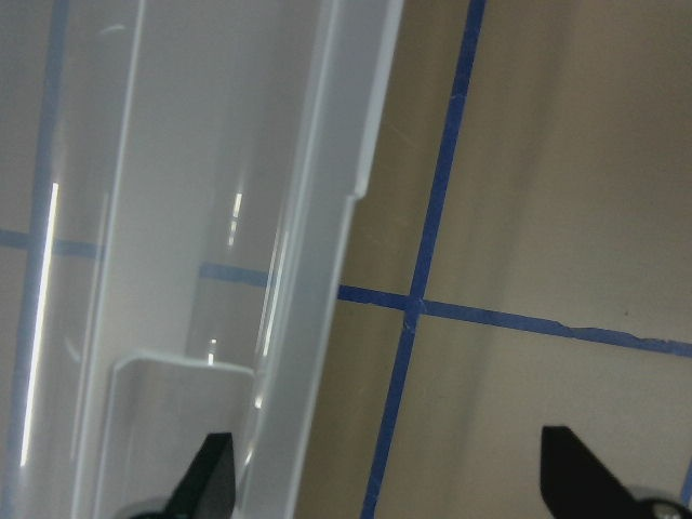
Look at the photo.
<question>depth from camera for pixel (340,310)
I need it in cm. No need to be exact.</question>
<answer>The camera is 33cm from pixel (340,310).</answer>
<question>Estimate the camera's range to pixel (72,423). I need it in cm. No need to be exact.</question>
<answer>The camera is 32cm from pixel (72,423).</answer>
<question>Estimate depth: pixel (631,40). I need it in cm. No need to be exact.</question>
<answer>Pixel (631,40) sits about 31cm away.</answer>
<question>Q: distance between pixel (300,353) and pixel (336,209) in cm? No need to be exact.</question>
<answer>Roughly 10cm in a straight line.</answer>
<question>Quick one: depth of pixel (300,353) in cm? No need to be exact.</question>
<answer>The camera is 33cm from pixel (300,353).</answer>
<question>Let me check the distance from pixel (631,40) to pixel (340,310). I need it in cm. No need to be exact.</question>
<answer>25cm</answer>
